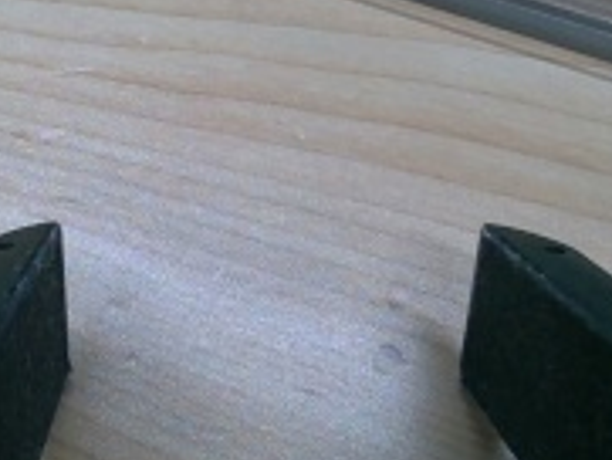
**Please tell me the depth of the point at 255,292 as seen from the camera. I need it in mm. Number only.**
112

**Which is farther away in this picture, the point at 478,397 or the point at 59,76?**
point at 59,76

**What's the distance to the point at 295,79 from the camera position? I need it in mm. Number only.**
135

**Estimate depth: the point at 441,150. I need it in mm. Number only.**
130

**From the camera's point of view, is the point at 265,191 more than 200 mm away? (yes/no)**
no

